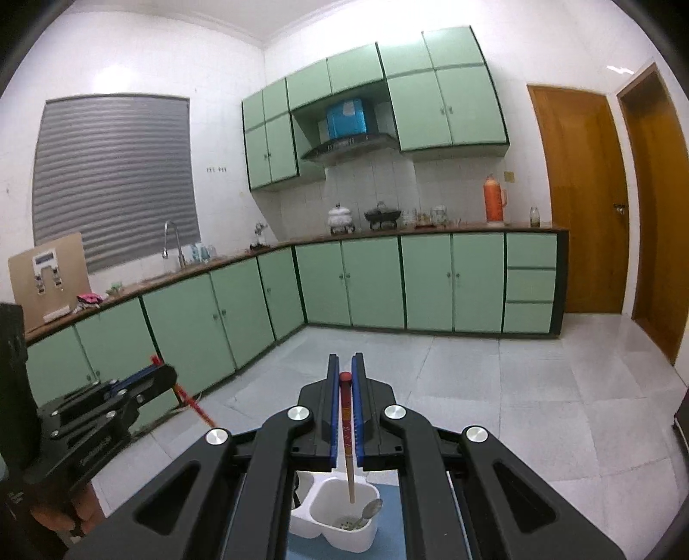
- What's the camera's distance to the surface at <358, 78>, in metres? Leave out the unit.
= 1.56
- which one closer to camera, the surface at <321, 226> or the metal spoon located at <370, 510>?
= metal spoon located at <370, 510>
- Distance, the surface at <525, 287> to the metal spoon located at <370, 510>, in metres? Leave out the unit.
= 1.74
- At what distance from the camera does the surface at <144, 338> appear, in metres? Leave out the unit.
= 1.12
